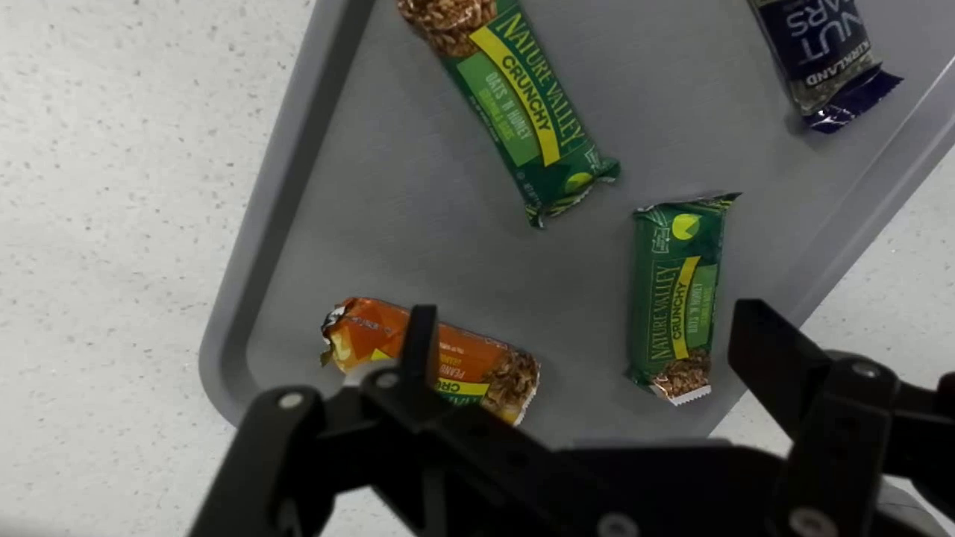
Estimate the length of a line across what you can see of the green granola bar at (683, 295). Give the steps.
True size ≈ 4.3 cm
Edges: (634, 288), (715, 300)
Apparent size = √((715 − 634)² + (300 − 288)²) = 82 px
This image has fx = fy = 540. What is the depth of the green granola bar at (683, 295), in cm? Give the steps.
Depth = focal length × true size ÷ apparent size = 540 × 4.3 ÷ 82 = 28.3 cm
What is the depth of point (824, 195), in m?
0.298
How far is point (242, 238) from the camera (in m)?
0.259
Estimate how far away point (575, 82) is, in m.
0.257
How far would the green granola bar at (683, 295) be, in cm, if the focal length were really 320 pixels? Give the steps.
Depth = focal length × true size ÷ apparent size = 320 × 4.3 ÷ 82 = 16.8 cm
